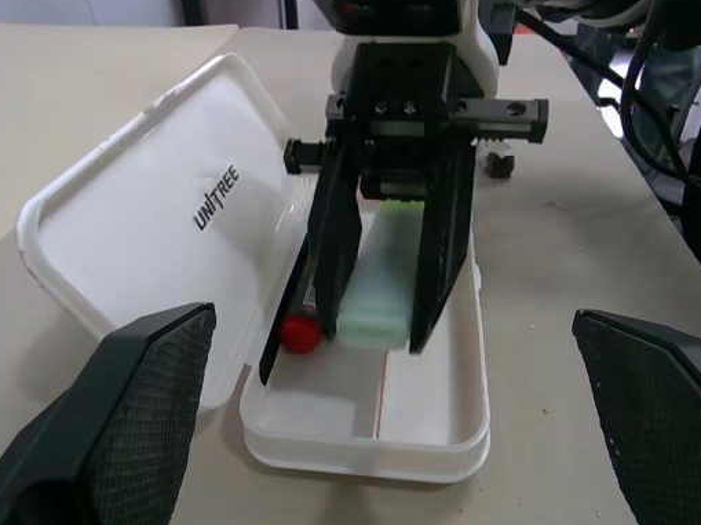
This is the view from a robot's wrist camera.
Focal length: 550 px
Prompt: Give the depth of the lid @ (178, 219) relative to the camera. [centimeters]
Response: ~19.6 cm

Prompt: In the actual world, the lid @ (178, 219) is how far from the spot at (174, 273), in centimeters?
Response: ~2.2 cm

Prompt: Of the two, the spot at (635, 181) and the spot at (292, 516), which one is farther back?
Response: the spot at (635, 181)

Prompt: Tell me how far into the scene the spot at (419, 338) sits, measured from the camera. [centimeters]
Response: ~17.8 cm

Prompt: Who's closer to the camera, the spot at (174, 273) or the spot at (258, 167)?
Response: the spot at (174, 273)

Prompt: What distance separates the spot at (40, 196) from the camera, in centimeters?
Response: ~15.3 cm

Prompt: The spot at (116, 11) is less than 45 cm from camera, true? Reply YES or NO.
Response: NO

